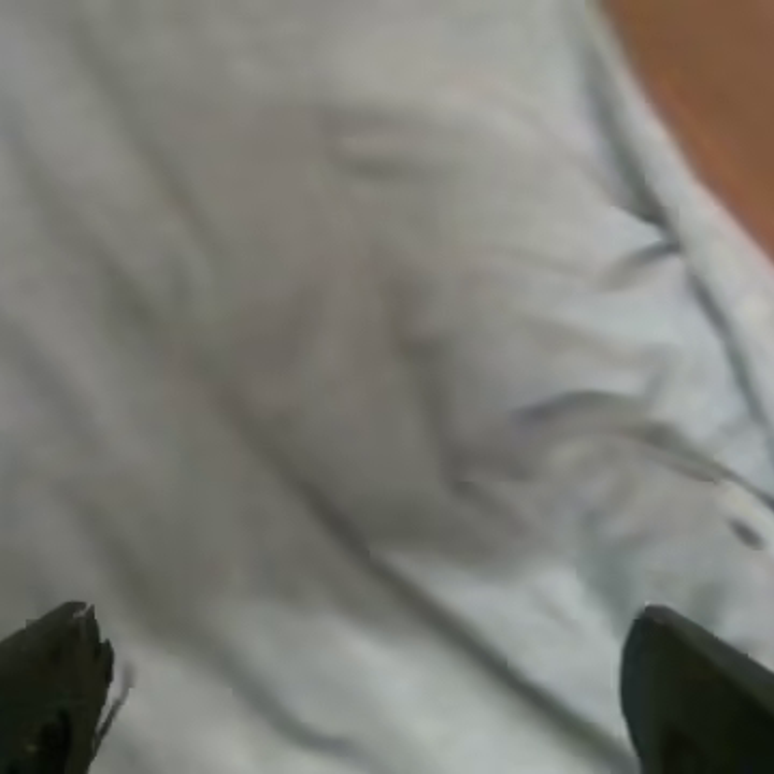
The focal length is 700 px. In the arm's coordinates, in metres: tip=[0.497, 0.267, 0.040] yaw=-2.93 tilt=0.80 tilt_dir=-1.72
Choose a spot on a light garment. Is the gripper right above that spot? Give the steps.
Light garment: pixel (244, 321)
Where the gripper would land: (283, 628)
Error right in the image: about -0.011 m
Error up in the image: about 0.064 m
Image right, in the arm's axes = (cos(yaw), sin(yaw)) = (cos(-2.93), sin(-2.93)) = (-0.978, -0.210)
Image up, in the arm's axes = (-sin(yaw), cos(yaw)) = (0.210, -0.978)
Move = error right * image right + error up * image up = -0.011 * (-0.978, -0.210) + 0.064 * (0.210, -0.978) = (0.024, -0.060) m
Target = tip + move = (0.497, 0.267) + (0.024, -0.060) = (0.521, 0.207) m
Distance to move = sqrt(0.024^2 + (-0.060)^2) = 0.065 m
Lined up (within 0.02 m)? 0.065 >= 0.02, so no
